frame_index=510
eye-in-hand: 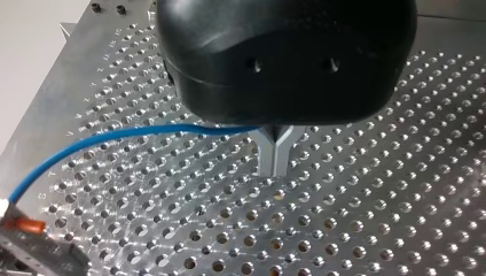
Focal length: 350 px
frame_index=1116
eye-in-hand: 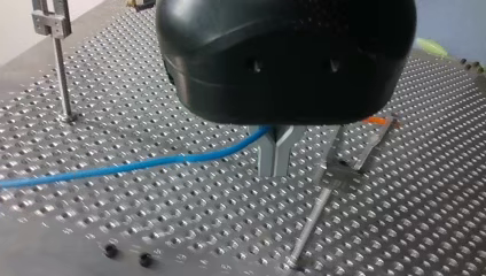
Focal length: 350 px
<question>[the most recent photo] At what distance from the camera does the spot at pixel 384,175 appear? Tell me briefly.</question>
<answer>44.0 cm.</answer>
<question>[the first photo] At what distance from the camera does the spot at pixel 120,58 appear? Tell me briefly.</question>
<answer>Around 36.1 cm.</answer>
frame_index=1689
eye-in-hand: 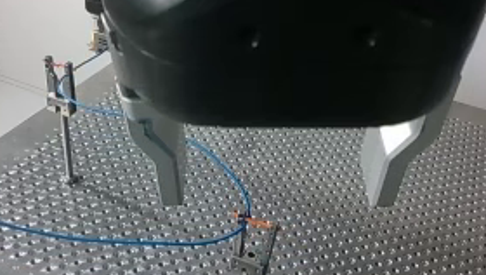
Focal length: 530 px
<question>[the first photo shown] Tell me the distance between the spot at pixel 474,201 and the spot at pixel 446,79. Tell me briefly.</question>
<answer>Somewhere around 14.2 cm.</answer>
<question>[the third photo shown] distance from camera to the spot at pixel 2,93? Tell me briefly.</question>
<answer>About 208.7 cm.</answer>
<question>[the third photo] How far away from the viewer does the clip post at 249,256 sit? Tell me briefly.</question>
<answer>Approximately 43.5 cm.</answer>
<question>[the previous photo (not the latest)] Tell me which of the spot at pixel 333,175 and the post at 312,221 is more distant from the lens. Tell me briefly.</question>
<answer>The post at 312,221, it's more distant.</answer>
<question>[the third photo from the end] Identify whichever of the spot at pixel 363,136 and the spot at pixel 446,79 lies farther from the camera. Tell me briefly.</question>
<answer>Probably the spot at pixel 446,79.</answer>
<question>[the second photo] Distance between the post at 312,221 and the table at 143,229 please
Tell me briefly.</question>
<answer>I get 15.1 cm.</answer>
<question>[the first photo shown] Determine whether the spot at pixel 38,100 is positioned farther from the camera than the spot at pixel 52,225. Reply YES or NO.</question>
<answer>YES</answer>
